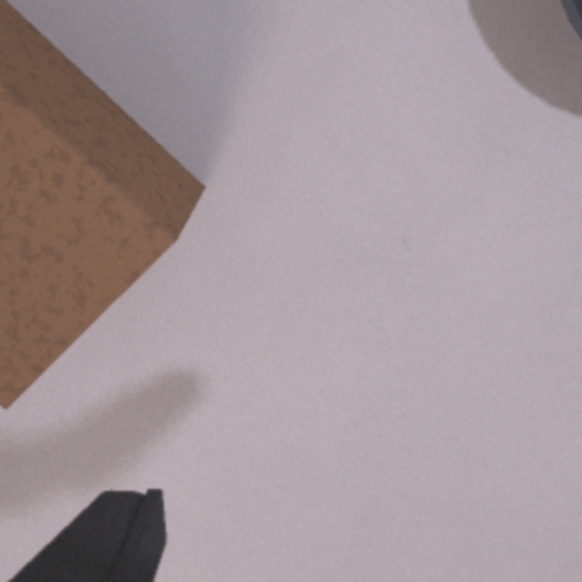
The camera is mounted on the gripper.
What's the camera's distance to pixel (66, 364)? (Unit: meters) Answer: 0.299 m
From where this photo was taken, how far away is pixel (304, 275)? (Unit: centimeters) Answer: 28.0 cm
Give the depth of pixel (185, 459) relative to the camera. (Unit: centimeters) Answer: 31.2 cm
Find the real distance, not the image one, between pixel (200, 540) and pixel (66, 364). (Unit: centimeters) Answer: 9.0 cm
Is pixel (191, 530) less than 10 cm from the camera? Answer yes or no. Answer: No
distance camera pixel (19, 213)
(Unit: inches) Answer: 8.7 in
